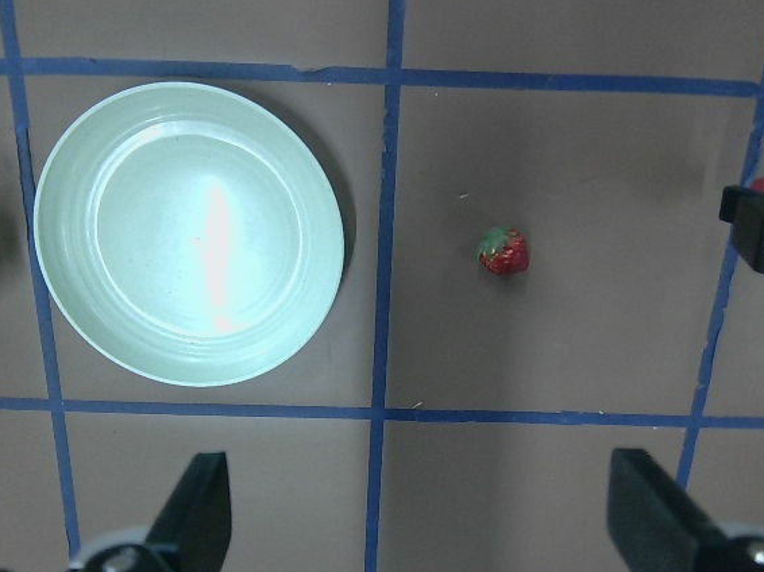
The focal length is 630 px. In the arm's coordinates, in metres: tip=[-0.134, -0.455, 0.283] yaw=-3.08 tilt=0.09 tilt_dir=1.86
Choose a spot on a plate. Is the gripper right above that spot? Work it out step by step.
Plate: at (189, 231)
Spot straight below the gripper: (389, 245)
Gap right in the image: about -0.134 m
Gap up in the image: about 0.013 m
Image right, in the arm's axes = (cos(yaw), sin(yaw)) = (cos(-3.08), sin(-3.08)) = (-0.998, -0.062)
Image up, in the arm's axes = (-sin(yaw), cos(yaw)) = (0.062, -0.998)
Move = gap right * image right + gap up * image up = -0.134 * (-0.998, -0.062) + 0.013 * (0.062, -0.998) = (0.135, -0.005) m
Goal = tip + move = (-0.134, -0.455) + (0.135, -0.005) = (0.001, -0.460) m
Length of the move = sqrt(0.135^2 + (-0.005)^2) = 0.135 m
Lined up (within 0.02 m)? 0.135 >= 0.02, so no
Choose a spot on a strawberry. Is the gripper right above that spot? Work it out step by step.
Strawberry: at (504, 254)
Spot straight below the gripper: (389, 245)
Gap right in the image: about 0.074 m
Gap up in the image: about -0.002 m
Image right, in the arm's axes = (cos(yaw), sin(yaw)) = (cos(-3.08), sin(-3.08)) = (-0.998, -0.062)
Image up, in the arm's axes = (-sin(yaw), cos(yaw)) = (0.062, -0.998)
Move = gap right * image right + gap up * image up = 0.074 * (-0.998, -0.062) + (-0.002) * (0.062, -0.998) = (-0.074, -0.003) m
Goal = tip + move = (-0.134, -0.455) + (-0.074, -0.003) = (-0.208, -0.458) m
Length of the move = sqrt((-0.074)^2 + (-0.003)^2) = 0.074 m
Lined up (within 0.02 m)? 0.074 >= 0.02, so no
